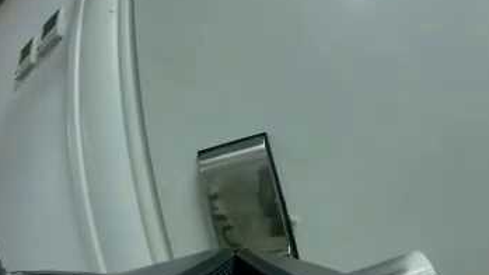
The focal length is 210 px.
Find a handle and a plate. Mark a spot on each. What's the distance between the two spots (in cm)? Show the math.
Handle: pixel (398, 267), depth: about 10.6 cm
Plate: pixel (243, 190), depth: about 18.3 cm
Gap across the image: about 10.6 cm
Depth gap = 18.3 - 10.6 = 7.7 cm
Distance = sqrt(gap across the image^2 + depth gap^2) = sqrt(10.6^2 + 7.7^2) = 13.1 cm
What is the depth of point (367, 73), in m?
0.17
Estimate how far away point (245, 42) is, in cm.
20.0
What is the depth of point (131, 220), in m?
0.22
